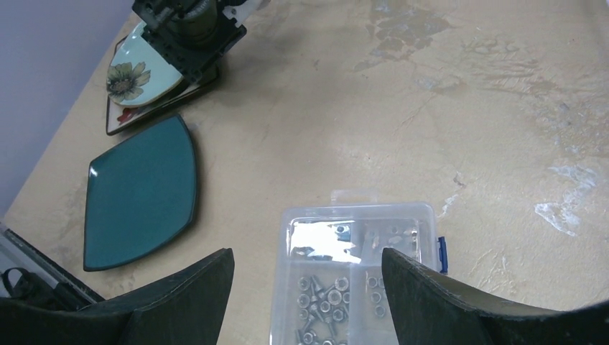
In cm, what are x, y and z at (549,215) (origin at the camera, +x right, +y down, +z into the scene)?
(19.4, 3.2, 24.9)

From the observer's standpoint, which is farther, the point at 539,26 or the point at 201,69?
the point at 201,69

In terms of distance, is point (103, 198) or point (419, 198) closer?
point (419, 198)

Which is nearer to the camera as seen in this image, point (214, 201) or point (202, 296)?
point (202, 296)

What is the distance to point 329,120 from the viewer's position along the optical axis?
1.182 ft

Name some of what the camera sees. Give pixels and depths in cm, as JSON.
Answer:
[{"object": "pale green flowered plate", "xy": [136, 68], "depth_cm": 50.7}, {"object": "dark teal square plate", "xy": [140, 190], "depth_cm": 40.7}, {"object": "white floral square plate", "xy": [122, 118], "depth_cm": 48.2}]

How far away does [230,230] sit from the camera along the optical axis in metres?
0.35

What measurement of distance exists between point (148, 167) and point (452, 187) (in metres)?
0.37

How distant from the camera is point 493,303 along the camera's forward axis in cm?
7.6

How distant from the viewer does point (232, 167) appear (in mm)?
388

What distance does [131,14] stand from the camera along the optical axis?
0.64 meters

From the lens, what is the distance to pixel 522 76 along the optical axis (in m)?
0.30

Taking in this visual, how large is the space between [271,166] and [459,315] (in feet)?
1.01

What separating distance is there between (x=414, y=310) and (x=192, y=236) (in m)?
0.32

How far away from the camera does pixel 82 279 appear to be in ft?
1.36

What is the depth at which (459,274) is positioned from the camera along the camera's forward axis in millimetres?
258

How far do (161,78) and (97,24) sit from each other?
27.3 centimetres

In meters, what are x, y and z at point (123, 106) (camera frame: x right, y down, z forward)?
(-0.300, -0.112, 0.496)
